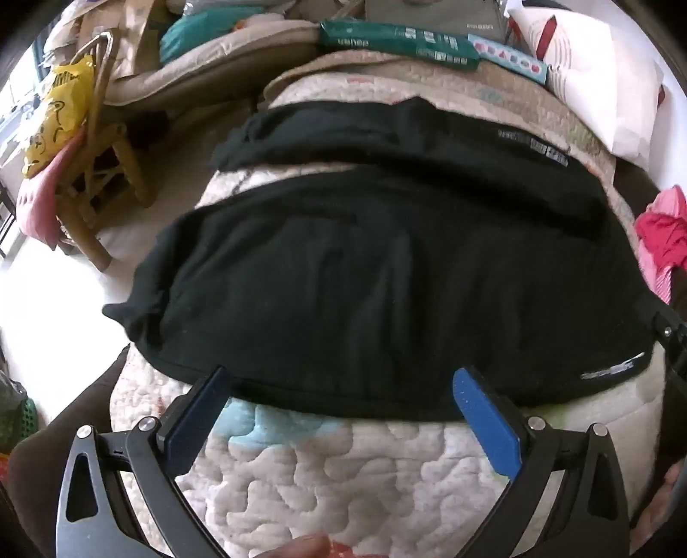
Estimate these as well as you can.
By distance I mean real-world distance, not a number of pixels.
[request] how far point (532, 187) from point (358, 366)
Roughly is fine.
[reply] 24 cm.
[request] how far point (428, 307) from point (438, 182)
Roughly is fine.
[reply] 11 cm.
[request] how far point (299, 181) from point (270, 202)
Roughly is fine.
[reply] 3 cm.
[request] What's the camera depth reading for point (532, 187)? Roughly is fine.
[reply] 20 cm.
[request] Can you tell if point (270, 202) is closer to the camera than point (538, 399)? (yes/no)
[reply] No.
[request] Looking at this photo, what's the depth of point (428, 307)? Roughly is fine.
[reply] 15 cm.
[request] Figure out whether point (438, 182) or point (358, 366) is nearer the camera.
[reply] Point (358, 366).
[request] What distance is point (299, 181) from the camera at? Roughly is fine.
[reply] 18 cm.
